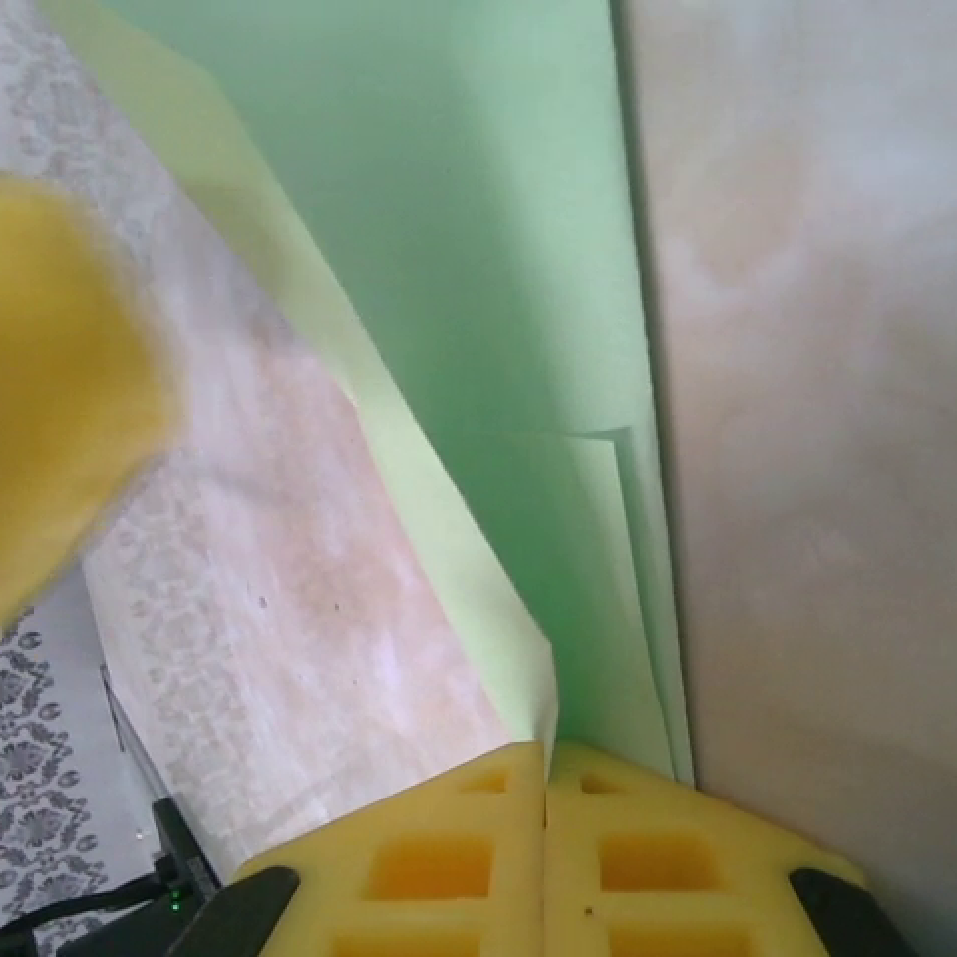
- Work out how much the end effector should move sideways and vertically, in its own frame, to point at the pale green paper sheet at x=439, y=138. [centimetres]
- left by 1.2 cm; up by 7.0 cm
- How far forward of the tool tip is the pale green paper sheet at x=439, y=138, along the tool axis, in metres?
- 0.026 m
